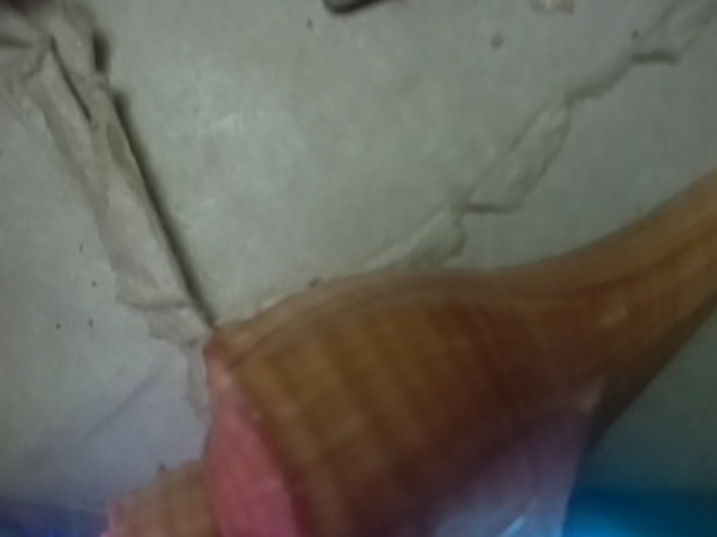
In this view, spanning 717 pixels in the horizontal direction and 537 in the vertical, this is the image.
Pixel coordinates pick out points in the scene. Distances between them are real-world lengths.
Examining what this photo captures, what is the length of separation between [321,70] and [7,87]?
0.105ft

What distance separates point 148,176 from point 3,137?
0.052 ft

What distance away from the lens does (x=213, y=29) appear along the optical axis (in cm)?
7.1

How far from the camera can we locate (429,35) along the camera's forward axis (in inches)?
2.87

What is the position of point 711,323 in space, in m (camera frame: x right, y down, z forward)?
(0.034, 0.005, 0.074)

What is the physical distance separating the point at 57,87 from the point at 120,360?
2.9 centimetres

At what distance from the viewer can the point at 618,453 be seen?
7.3 cm

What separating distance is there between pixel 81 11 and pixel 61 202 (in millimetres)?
20

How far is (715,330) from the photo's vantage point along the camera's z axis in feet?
0.242

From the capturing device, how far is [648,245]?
73 mm

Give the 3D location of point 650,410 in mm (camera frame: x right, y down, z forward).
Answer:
(28, 14, 73)

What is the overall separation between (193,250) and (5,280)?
0.020 meters

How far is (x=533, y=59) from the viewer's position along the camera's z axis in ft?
0.240

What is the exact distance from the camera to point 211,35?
7.1 cm

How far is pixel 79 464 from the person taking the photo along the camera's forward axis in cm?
7.0

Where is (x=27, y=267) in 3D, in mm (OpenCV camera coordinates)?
(-34, 0, 69)

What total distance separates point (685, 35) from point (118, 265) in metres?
0.060

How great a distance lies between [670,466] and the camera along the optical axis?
7.4cm
